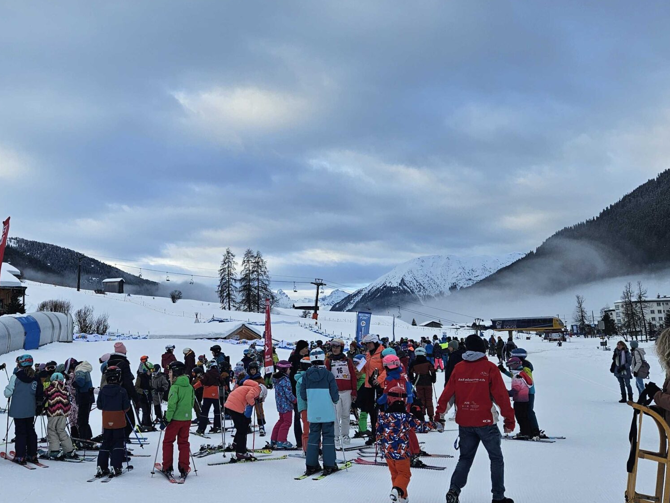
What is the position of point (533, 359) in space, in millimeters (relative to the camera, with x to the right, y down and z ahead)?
(14030, 7661, 48991)

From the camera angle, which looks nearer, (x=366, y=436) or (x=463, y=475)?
(x=463, y=475)

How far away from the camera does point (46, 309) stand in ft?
214

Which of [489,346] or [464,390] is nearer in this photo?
[464,390]

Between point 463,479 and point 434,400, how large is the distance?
11.5 metres

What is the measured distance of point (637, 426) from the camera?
5536 mm

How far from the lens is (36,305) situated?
2810 inches

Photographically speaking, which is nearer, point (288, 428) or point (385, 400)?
point (385, 400)

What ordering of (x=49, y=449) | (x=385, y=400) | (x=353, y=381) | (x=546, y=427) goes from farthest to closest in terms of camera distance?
(x=546, y=427), (x=353, y=381), (x=49, y=449), (x=385, y=400)

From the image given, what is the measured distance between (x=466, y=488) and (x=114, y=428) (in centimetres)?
484

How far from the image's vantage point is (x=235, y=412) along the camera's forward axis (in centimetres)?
1102

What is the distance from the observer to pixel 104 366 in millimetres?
9147

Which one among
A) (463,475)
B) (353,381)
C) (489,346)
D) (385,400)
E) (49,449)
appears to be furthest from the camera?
(489,346)

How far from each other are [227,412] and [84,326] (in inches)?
1632

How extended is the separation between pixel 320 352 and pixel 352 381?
3.03 metres

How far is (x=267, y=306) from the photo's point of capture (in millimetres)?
28262

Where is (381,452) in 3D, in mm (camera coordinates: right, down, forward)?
(760, 3457, 11460)

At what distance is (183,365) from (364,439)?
17.2 feet

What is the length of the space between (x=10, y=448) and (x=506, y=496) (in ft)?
27.8

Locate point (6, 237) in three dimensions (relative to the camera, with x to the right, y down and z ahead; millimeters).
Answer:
(-7704, -312, 14123)

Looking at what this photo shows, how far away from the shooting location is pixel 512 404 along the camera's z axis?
13652mm

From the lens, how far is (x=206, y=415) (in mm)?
15049

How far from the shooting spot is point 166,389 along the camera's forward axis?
15.1m
